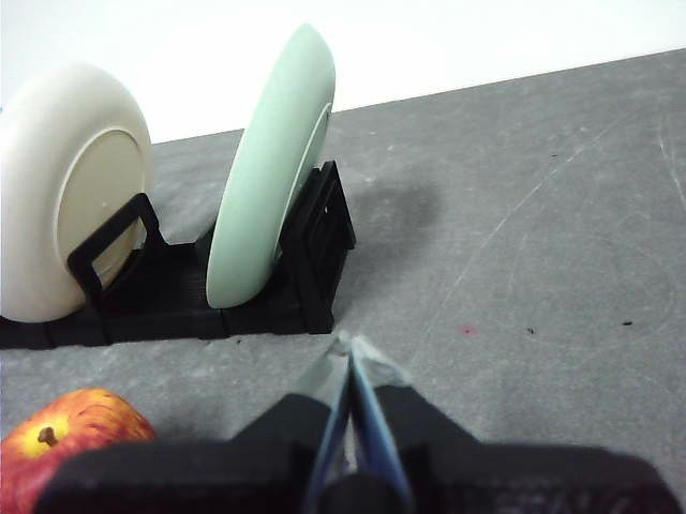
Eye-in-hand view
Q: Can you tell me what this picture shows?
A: It shows a cream plate and a pale green plate standing in a black rack on a grey surface, with a red and yellow apple in front and my gripper at the bottom.
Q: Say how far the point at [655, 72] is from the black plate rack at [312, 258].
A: About 0.548 metres
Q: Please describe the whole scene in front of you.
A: I'm looking across a grey, scuffed surface with a bright white background behind it. On the left, a black rack holds a cream plate and a pale green plate upright, and a red and yellow apple is at the lower left. My gripper is visible at the bottom, and the right side of the surface is mostly empty apart from a few small marks and specks.
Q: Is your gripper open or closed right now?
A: Closed, with the fingertips together.
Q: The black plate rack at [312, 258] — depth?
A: About 0.313 metres
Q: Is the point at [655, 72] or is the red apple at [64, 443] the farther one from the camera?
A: The point at [655, 72]
